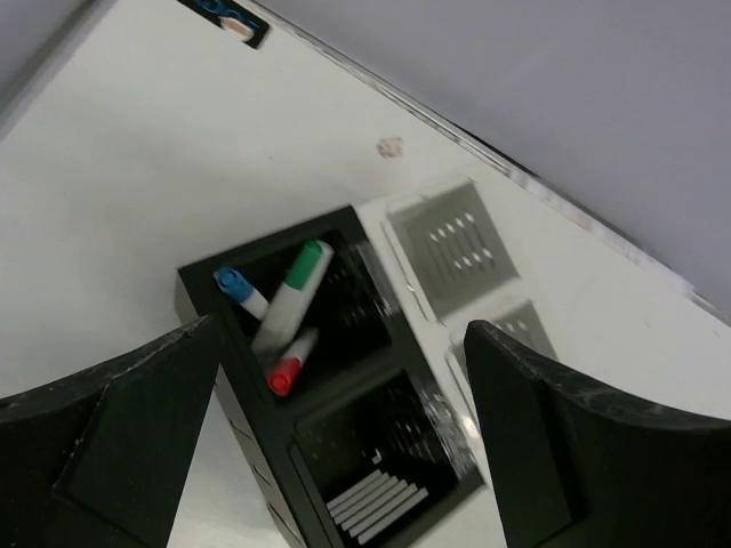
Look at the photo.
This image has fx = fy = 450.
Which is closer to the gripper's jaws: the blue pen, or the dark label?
blue pen
